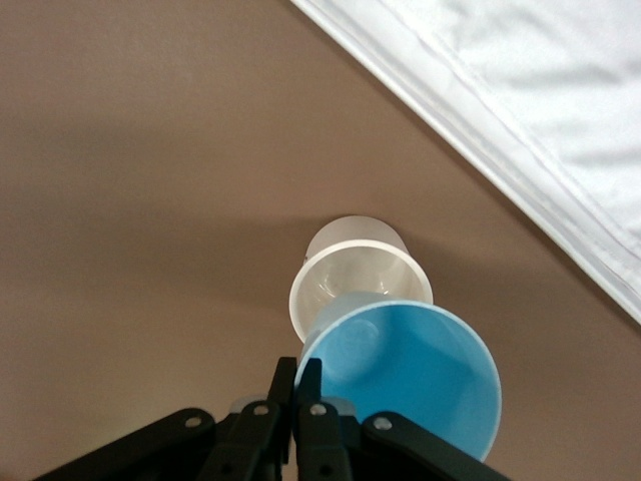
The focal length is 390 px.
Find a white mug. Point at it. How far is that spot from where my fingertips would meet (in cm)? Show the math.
Where the fingertips would meet: pixel (299, 391), depth: about 16.4 cm
White mug: pixel (354, 274), depth: about 33.2 cm
Ahead = object depth - fingertip depth = 33.2 - 16.4 = 16.8 cm
Right of the fingertips: about 3.6 cm
Down from the fingertips: about -3.7 cm
Straight-line distance = sqrt(ahead^2 + right^2 + down^2) = sqrt(16.8^2 + 3.6^2 + (-3.7)^2) = 17.6 cm
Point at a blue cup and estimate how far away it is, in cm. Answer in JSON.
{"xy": [412, 372], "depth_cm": 20.0}
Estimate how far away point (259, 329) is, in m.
0.36
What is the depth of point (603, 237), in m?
0.32
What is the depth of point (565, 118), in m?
0.29
